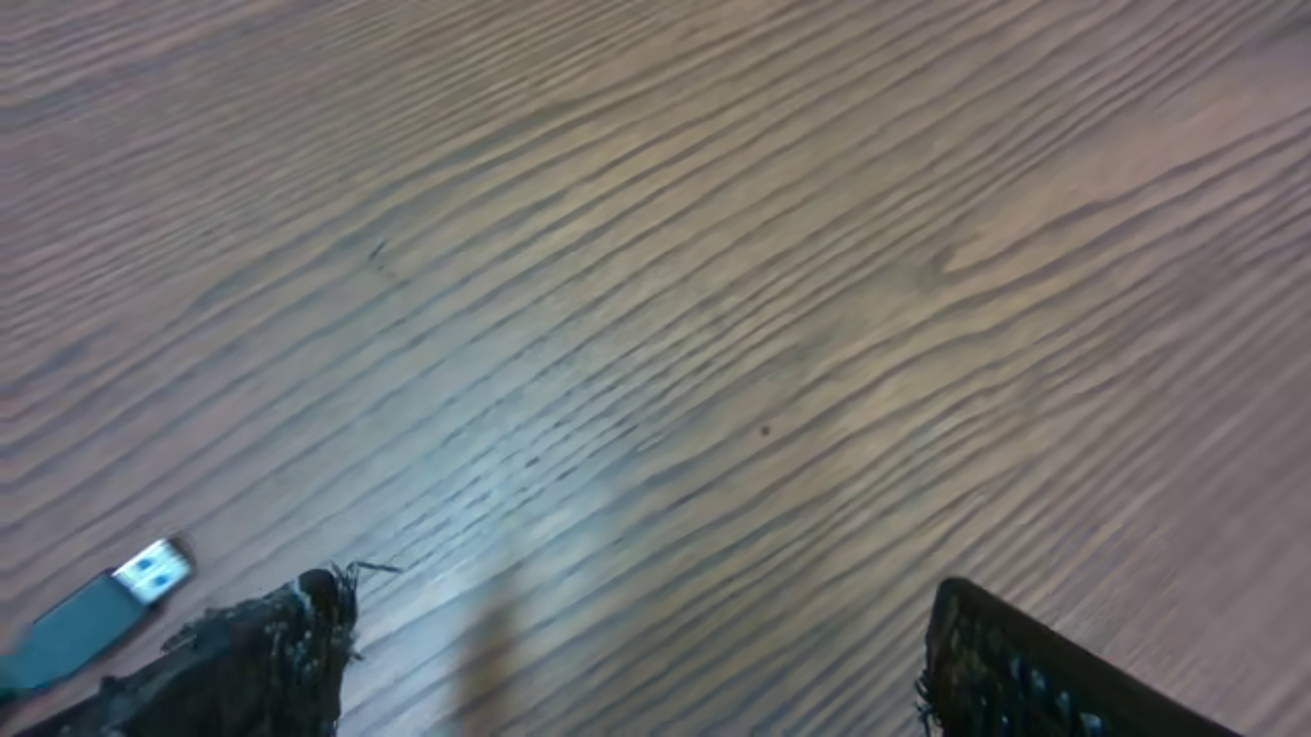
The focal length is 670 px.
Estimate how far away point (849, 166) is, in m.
0.236
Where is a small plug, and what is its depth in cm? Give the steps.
Location: (107, 600)
Opposite edges: (70, 594), (110, 648)
Span in pixels = sqrt((110 - 70)^2 + (648 - 594)^2) = 67 px
True span: about 1.8 cm
Distance from the camera = focal length * true span / span in pixels = 670 * 1.8 / 67 = 18.0 cm
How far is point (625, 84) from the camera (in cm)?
23.8
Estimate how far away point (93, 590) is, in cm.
17.3
